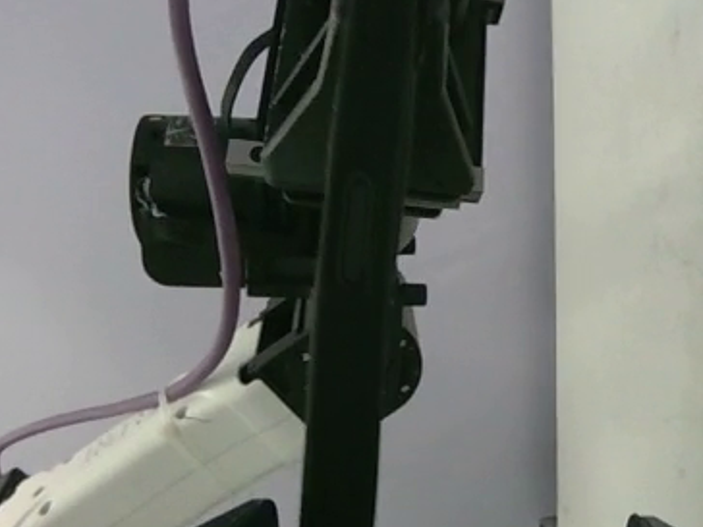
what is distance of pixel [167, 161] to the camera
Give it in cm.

33.4 cm

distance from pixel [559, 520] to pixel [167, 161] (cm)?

59.5 cm

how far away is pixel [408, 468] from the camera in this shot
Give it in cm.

82.8 cm

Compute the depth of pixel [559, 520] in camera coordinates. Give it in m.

0.758 m

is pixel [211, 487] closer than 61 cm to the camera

Yes

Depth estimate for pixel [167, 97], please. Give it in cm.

74.5 cm

